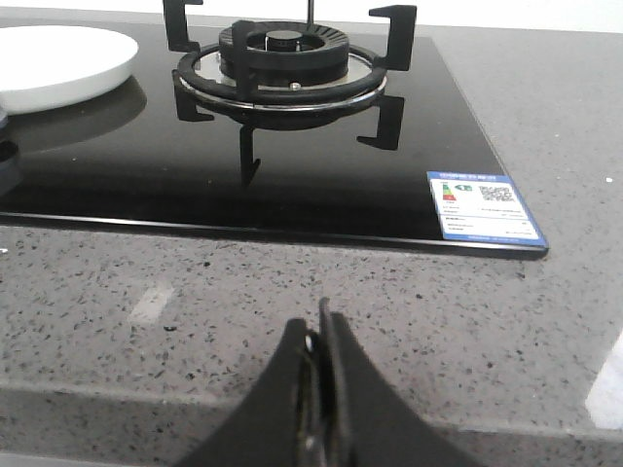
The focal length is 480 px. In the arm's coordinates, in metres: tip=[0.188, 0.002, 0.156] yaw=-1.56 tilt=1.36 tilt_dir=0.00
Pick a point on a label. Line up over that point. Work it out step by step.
Label: pixel (482, 204)
Spot straight below the gripper: (320, 456)
Gap right in the picture ~ 0.086 m
Gap up in the picture ~ 0.132 m
Picture right, in the arm's axes = (cos(yaw), sin(yaw)) = (cos(-1.56), sin(-1.56)) = (0.011, -1.000)
Picture up, in the arm's axes = (-sin(yaw), cos(yaw)) = (1.000, 0.011)
Move = gap right * picture right + gap up * picture up = 0.086 * (0.011, -1.000) + 0.132 * (1.000, 0.011) = (0.133, -0.085) m
Goal = tip + move = (0.188, 0.002) + (0.133, -0.085) = (0.321, -0.083) m
Distance to move = sqrt(0.133**2 + (-0.085)**2) = 0.158 m
Lined up before moving (within 0.02 m)? 0.158 >= 0.02, so no
